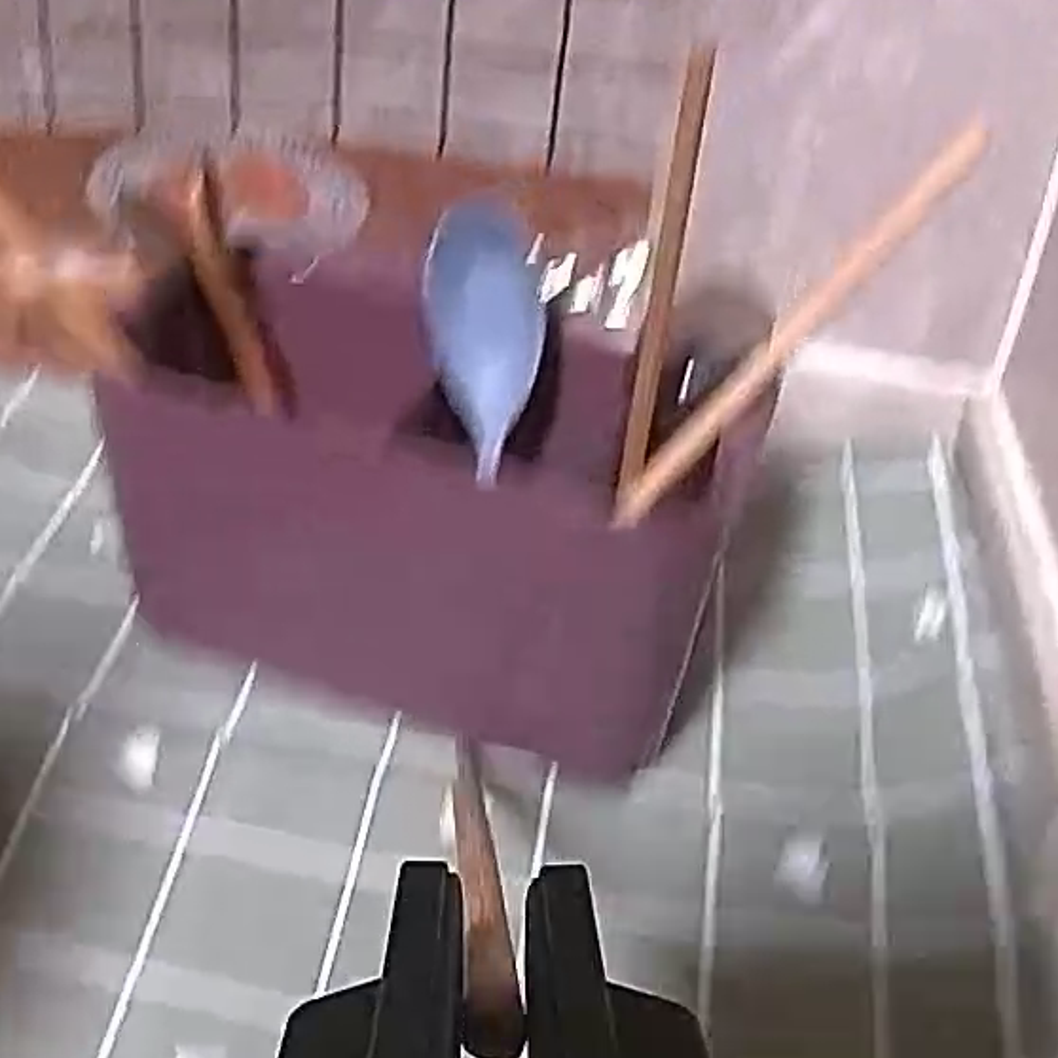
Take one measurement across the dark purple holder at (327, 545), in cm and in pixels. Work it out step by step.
Real span ≈ 18.0 cm
Opposite edges: (95, 380), (708, 598)
Span in pixels = √((708 - 95)² + (598 - 380)²) = 651 px
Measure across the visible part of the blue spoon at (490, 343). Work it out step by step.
Real span ≈ 6.8 cm
Opposite edges: (460, 201), (510, 433)
Span in pixels = √((510 - 460)² + (433 - 201)²) = 237 px
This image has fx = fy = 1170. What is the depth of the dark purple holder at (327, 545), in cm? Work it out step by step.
Distance from the camera = focal length × real span / span in pixels = 1170 × 18.0 / 651 = 32.4 cm
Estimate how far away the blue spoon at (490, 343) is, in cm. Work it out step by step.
Distance from the camera = focal length × real span / span in pixels = 1170 × 6.8 / 237 = 33.6 cm
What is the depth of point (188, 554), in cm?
34.8
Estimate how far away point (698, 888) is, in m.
0.321
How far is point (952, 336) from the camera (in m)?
0.429
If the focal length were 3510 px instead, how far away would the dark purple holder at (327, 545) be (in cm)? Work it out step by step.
Distance from the camera = focal length × real span / span in pixels = 3510 × 18.0 / 651 = 97.1 cm
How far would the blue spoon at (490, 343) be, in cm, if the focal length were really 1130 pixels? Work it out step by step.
Distance from the camera = focal length × real span / span in pixels = 1130 × 6.8 / 237 = 32.4 cm
